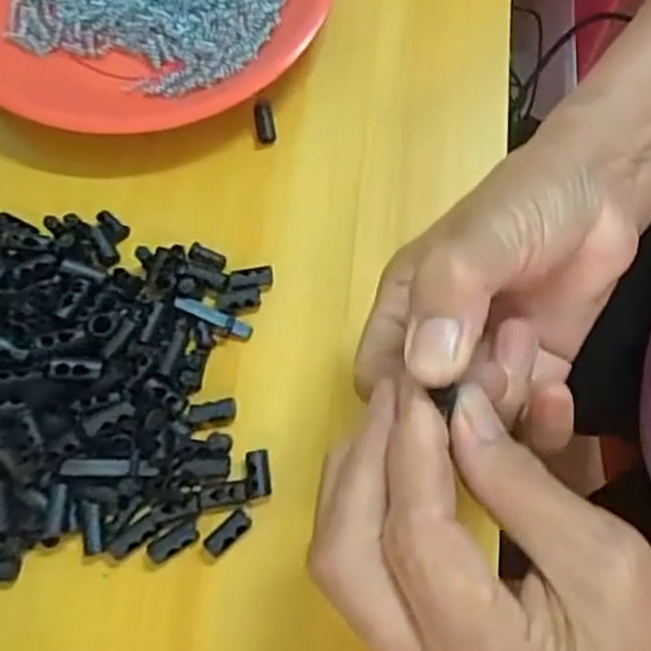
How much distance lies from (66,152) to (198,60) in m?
0.08

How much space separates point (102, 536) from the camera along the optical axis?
32.3 centimetres

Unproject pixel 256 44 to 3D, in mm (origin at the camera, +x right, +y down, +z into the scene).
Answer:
(-36, -147, 376)

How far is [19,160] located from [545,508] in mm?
301

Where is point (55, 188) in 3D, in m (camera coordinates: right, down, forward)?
(-0.126, -0.068, 0.374)

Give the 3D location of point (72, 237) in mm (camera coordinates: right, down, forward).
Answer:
(-111, -42, 354)

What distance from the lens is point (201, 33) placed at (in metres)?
0.38

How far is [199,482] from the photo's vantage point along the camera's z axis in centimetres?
32.4

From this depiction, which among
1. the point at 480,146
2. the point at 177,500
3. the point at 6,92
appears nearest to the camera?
the point at 177,500

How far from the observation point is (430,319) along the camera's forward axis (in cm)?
21.2

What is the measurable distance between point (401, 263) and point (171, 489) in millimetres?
135

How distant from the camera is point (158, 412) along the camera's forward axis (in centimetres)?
32.5

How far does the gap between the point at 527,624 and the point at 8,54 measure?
35.2 cm

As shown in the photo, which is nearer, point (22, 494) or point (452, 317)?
point (452, 317)

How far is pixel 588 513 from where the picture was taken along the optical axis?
208 millimetres

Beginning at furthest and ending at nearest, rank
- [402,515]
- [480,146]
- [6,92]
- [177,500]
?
[480,146] → [6,92] → [177,500] → [402,515]

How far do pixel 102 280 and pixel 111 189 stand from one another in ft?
0.19

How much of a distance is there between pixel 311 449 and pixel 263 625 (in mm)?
66

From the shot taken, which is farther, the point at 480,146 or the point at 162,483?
the point at 480,146

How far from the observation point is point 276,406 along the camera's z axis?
0.33 m

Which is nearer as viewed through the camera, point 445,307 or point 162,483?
point 445,307

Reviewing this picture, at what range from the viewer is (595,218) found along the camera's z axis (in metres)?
0.25

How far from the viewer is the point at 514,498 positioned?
0.700ft
